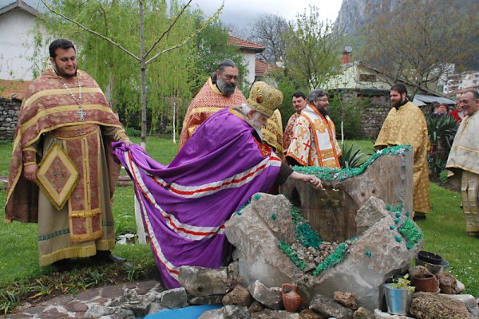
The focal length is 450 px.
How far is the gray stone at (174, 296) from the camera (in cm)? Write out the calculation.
Edges: (159, 298), (187, 298)
Actual span ≈ 23.2 cm
Span in the image = 187 − 159 = 28 px
Distance from the camera = focal length × actual span ÷ span in the image = 450 × 23.2 ÷ 28 = 372.9 cm
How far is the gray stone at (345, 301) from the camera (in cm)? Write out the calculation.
Edges: (333, 293), (357, 304)
Actual span ≈ 19.1 cm
Span in the image = √((357 − 333)² + (304 − 293)²) = 26 px
Distance from the camera = focal length × actual span ÷ span in the image = 450 × 19.1 ÷ 26 = 330.6 cm
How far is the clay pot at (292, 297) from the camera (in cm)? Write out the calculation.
Edges: (291, 283), (291, 312)
Actual span ≈ 21.3 cm
Span in the image = 312 − 283 = 29 px
Distance from the camera = focal length × actual span ÷ span in the image = 450 × 21.3 ÷ 29 = 330.5 cm
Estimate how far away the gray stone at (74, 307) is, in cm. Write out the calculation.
Edges: (63, 306), (88, 306)
Actual span ≈ 21.3 cm
Span in the image = 88 − 63 = 25 px
Distance from the camera = focal length × actual span ÷ span in the image = 450 × 21.3 ÷ 25 = 383.4 cm
